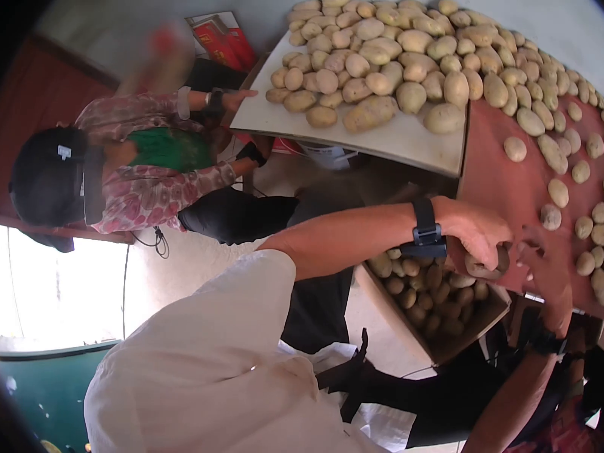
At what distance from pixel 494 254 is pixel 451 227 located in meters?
0.09

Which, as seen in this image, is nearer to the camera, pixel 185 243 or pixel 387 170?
pixel 387 170

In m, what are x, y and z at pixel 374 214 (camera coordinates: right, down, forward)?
(0.087, -0.015, 0.268)

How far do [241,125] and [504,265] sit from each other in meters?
0.68

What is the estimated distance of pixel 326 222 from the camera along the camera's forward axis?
0.29 meters

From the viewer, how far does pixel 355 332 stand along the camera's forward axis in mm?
776

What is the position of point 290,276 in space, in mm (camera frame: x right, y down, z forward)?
(-15, 59, 274)

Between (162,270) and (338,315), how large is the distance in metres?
1.18

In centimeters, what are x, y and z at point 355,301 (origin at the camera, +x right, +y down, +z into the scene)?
(18.8, 26.8, 78.2)

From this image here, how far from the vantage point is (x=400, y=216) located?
261 millimetres

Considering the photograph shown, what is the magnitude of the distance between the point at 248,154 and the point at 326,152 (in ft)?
0.76

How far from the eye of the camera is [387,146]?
0.42 metres

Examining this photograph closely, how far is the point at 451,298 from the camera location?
1.756 feet

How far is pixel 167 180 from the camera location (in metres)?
0.49

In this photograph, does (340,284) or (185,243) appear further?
(185,243)

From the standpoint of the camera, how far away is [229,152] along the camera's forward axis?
101.1 cm

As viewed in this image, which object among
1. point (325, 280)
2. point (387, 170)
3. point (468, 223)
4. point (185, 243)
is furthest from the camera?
point (185, 243)

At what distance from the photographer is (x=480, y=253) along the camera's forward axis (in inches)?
9.28

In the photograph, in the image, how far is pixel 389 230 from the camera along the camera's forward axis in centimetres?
26.9

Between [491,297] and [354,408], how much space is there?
511 millimetres

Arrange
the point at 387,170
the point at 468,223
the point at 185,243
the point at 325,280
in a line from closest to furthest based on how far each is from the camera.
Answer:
the point at 468,223, the point at 325,280, the point at 387,170, the point at 185,243

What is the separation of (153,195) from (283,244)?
37.0cm

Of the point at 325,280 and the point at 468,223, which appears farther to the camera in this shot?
the point at 325,280
